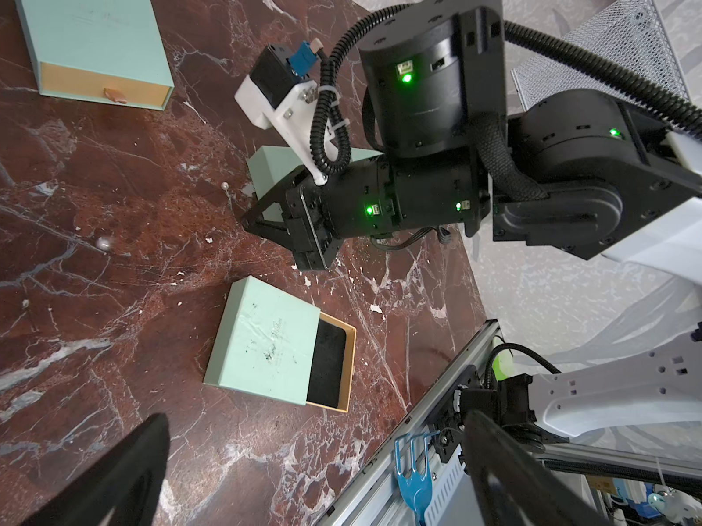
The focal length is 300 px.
**Question:** How far away from the fingertips is the box at 283,349?
1) 6.2 cm
2) 8.9 cm
3) 18.8 cm
4) 12.9 cm
**Answer:** 3) 18.8 cm

